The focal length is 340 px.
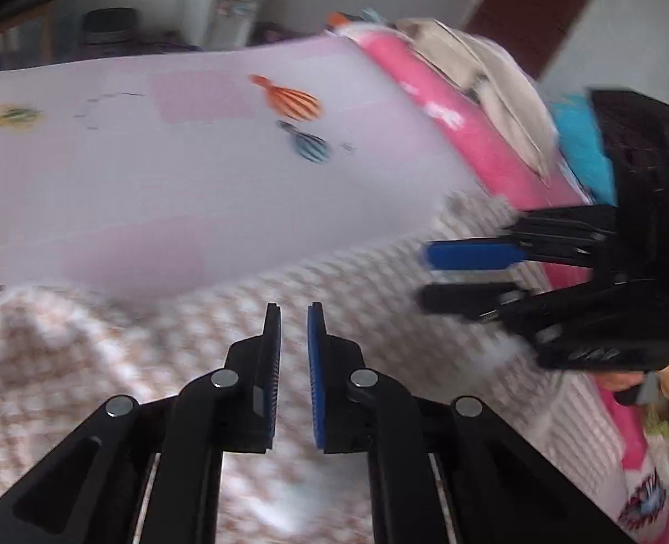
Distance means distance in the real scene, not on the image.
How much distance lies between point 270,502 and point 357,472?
0.130 ft

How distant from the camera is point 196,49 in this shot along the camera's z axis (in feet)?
3.785

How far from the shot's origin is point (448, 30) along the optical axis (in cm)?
46.0

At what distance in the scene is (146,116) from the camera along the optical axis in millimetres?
244

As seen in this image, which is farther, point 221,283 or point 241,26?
point 241,26

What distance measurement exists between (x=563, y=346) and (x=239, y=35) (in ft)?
5.359

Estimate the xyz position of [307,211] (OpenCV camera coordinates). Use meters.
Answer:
(-0.021, -0.047, 0.262)

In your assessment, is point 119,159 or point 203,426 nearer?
point 203,426

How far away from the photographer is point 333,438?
75 millimetres

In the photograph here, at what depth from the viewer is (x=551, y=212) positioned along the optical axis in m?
0.178

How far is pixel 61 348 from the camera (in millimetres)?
115

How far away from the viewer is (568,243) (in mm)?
165

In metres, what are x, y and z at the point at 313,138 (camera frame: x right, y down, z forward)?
(-0.019, -0.131, 0.315)

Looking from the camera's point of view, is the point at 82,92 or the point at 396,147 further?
the point at 396,147

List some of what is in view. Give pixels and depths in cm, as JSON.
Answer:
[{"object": "brown-and-white checked garment", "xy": [72, 377], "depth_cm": 11.4}, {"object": "pale lilac sheet", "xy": [127, 166], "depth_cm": 21.2}, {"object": "pink blanket", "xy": [459, 128], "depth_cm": 41.3}]

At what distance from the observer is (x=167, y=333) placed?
0.435 ft

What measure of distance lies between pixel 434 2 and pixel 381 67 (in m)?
2.269

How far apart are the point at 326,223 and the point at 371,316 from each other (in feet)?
0.368
